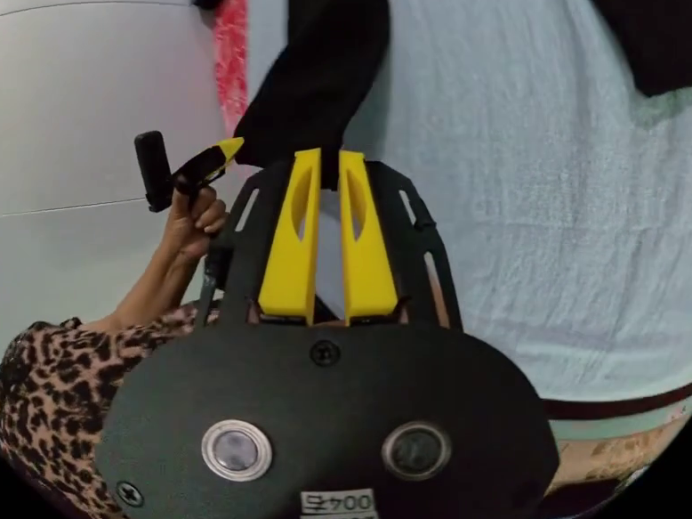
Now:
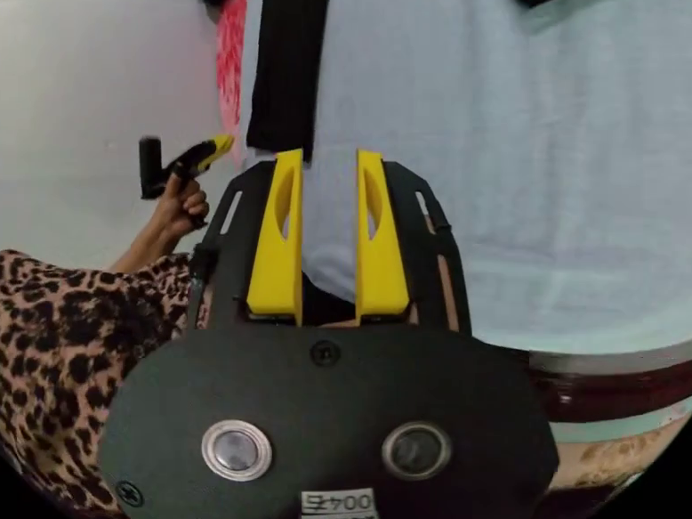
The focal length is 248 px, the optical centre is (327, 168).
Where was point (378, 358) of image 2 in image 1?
on the gripper
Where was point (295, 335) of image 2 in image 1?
on the gripper
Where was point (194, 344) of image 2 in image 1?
on the gripper
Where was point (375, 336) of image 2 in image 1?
on the gripper
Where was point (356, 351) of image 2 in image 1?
on the gripper
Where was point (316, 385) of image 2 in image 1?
on the gripper
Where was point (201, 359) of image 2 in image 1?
on the gripper
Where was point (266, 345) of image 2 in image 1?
on the gripper
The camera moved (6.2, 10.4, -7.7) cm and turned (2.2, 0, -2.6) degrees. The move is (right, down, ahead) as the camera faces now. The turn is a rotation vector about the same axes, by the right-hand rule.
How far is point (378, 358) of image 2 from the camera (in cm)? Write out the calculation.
Same point in image 1: it moves with the camera, so can't triangulate
Estimated depth ≈ 4.3 cm
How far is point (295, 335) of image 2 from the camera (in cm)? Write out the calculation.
Same point in image 1: it moves with the camera, so can't triangulate
Estimated depth ≈ 4.8 cm
